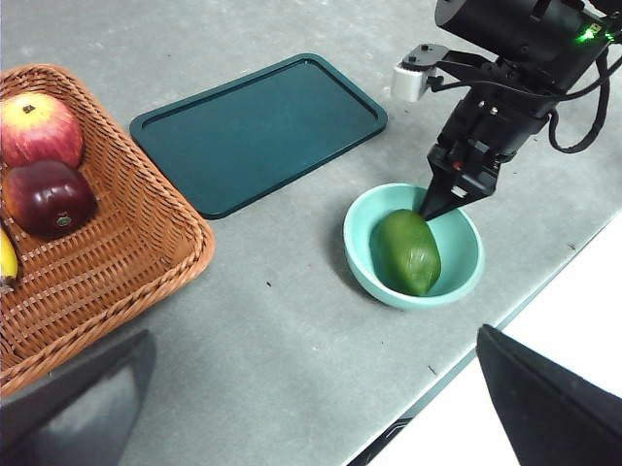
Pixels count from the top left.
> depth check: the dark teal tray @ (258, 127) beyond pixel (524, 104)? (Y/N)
Y
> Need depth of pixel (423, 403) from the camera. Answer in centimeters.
Looking through the camera, pixel (423, 403) is about 36.1 cm away.
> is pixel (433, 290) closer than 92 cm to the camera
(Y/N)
Y
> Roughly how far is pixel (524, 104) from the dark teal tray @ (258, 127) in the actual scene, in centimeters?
The dark teal tray @ (258, 127) lies at a distance from pixel (524, 104) of about 28.2 cm.
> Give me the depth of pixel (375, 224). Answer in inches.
The depth of pixel (375, 224) is 16.9 in.
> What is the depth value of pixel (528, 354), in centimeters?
The estimated depth of pixel (528, 354) from the camera is 10.0 cm.
